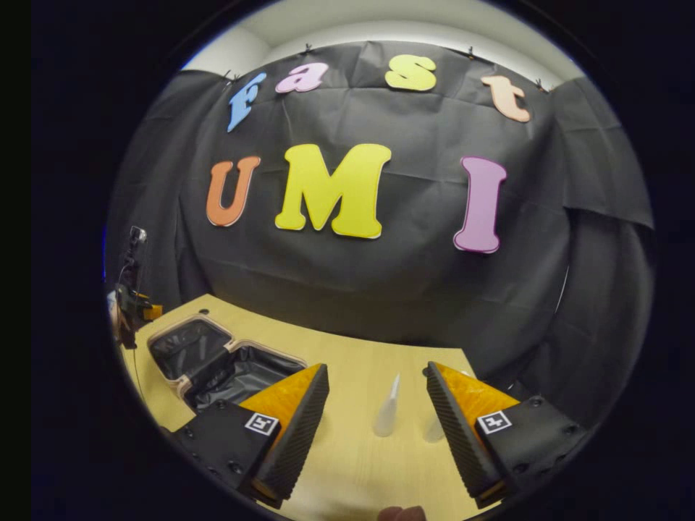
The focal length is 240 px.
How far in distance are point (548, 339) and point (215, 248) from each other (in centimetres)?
150.9

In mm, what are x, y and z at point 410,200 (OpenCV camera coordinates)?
(190, -215, 702)

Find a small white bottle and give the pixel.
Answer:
(434, 428)

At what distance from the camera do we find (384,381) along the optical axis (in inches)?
22.38

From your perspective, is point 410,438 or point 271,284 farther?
point 271,284

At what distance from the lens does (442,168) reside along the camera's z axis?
65.9 centimetres

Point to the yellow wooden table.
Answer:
[350,462]

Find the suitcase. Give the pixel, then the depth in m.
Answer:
(195, 346), 0.468 m

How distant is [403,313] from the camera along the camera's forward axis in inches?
30.21

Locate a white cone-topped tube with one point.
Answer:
[387,408]

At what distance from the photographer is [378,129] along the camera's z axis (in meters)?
0.69

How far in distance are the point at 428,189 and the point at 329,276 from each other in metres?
0.45

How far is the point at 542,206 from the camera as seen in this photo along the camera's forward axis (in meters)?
0.61

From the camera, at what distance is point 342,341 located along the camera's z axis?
2.556 feet

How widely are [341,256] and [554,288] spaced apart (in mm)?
828

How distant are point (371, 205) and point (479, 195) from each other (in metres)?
0.35

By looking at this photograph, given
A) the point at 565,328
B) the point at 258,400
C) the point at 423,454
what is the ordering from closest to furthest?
the point at 258,400 → the point at 423,454 → the point at 565,328

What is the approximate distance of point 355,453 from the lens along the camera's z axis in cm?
31.5

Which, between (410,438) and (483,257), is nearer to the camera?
(410,438)

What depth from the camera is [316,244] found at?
2.628 ft

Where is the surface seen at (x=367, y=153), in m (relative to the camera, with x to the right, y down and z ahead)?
(0.056, -0.401, 0.713)
